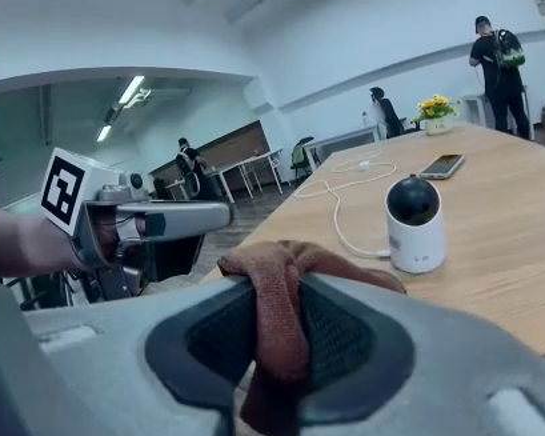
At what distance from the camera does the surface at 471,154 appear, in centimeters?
That's 40.3 centimeters.
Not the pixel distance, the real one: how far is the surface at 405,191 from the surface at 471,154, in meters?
I'd say 0.480 meters.
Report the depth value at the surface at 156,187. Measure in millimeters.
Looks like 5948 millimeters.
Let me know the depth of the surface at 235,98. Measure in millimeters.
3415 millimeters or so.
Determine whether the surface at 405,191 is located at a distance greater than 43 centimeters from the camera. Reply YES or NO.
NO
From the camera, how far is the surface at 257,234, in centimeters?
I'd say 51.9 centimeters.
